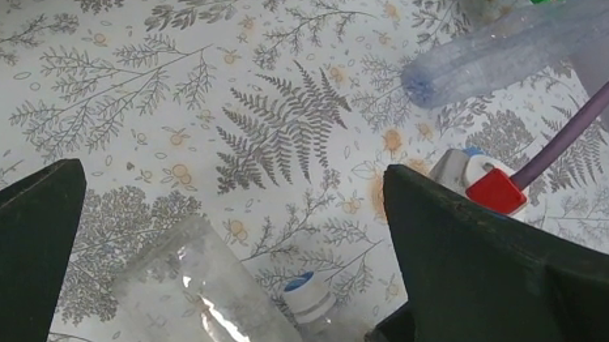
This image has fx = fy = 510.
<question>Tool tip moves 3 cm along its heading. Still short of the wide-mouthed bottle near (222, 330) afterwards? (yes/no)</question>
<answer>No.</answer>
